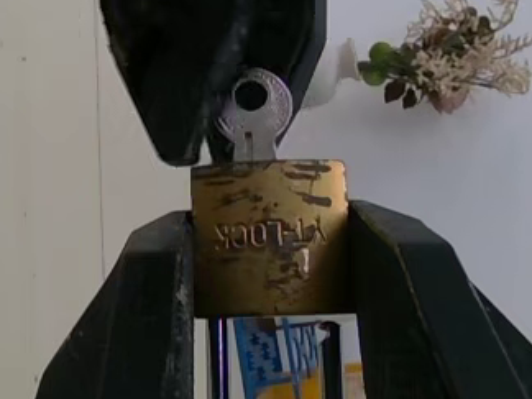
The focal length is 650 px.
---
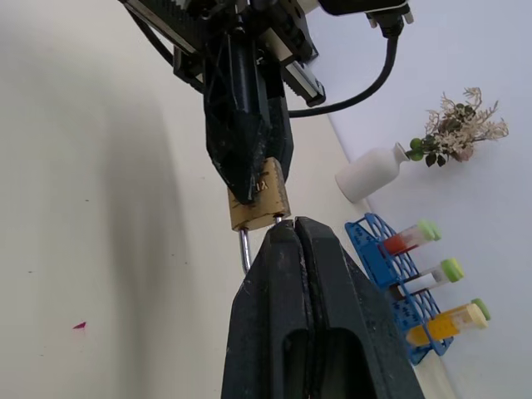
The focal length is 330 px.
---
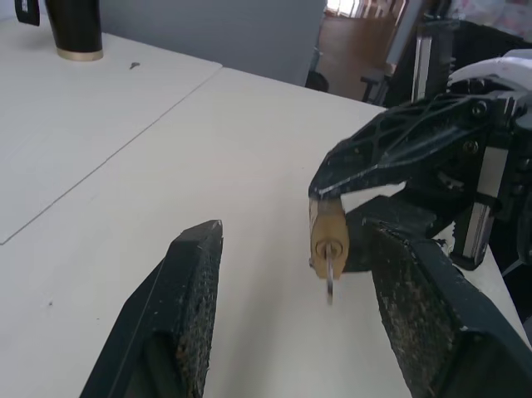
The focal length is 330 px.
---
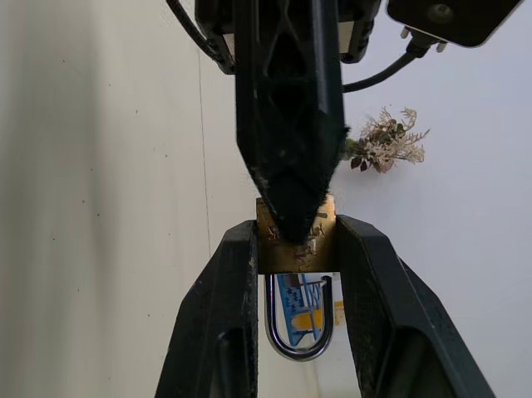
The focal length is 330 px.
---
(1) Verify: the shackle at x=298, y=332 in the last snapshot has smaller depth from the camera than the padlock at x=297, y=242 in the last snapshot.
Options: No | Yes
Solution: No
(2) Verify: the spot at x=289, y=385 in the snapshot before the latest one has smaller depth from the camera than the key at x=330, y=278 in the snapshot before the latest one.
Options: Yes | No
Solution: No
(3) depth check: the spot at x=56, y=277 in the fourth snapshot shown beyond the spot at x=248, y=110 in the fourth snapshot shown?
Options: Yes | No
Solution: Yes
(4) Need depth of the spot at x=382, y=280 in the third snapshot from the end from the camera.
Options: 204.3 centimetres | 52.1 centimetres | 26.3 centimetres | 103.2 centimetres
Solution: 52.1 centimetres
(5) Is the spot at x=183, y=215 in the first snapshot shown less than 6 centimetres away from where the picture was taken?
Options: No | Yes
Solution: No
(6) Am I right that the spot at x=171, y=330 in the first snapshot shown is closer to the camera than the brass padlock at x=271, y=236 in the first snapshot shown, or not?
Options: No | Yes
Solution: Yes
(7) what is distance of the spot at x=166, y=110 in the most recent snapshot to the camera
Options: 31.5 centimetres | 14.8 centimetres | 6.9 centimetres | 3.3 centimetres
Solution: 31.5 centimetres
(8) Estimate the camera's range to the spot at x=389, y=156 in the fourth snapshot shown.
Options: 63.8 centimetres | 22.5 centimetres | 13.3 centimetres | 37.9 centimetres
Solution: 63.8 centimetres
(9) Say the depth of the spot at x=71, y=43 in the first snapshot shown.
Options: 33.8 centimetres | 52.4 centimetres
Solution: 33.8 centimetres
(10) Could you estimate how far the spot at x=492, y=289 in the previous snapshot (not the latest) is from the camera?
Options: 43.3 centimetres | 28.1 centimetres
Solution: 28.1 centimetres
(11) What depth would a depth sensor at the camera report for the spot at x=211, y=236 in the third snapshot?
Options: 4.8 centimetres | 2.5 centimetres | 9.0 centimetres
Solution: 9.0 centimetres
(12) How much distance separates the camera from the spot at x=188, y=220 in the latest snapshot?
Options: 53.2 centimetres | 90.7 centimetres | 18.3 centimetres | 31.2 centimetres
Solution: 31.2 centimetres
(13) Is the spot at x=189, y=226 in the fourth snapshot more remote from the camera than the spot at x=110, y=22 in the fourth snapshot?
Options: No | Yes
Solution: Yes
